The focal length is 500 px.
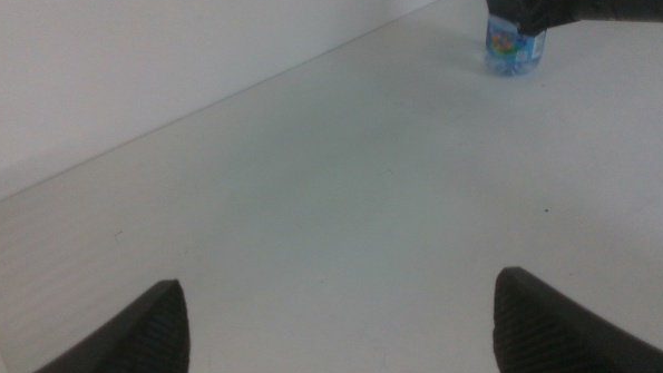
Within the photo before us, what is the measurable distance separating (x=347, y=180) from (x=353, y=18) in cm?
24.7

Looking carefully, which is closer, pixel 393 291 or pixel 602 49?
pixel 393 291

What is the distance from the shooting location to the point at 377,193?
0.51 m

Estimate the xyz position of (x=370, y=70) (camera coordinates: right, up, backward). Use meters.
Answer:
(0.050, 0.148, -0.644)

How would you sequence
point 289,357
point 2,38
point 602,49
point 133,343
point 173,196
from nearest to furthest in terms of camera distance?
point 133,343 → point 289,357 → point 2,38 → point 173,196 → point 602,49

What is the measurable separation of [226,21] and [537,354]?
0.53 meters

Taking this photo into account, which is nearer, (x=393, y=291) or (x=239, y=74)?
(x=393, y=291)

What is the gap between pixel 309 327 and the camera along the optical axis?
1.381ft

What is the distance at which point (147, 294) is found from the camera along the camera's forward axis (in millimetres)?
108

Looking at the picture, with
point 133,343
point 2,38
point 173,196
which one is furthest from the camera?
point 173,196

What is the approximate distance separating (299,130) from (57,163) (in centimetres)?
26.5

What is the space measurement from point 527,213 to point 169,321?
0.43 metres

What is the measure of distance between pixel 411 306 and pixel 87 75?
38.6 cm

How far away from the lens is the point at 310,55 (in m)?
0.65

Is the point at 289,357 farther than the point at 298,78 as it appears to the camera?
No

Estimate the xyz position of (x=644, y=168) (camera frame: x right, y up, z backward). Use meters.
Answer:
(0.308, 0.018, -0.502)

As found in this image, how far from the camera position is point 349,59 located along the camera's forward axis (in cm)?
66.4

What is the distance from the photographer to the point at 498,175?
1.684ft

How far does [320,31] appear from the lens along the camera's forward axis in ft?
2.08

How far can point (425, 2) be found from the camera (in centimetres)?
71.4

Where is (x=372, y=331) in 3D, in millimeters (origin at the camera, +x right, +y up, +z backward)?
(34, -119, -415)

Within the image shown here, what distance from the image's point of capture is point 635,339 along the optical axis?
86 millimetres

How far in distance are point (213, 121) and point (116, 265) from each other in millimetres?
207
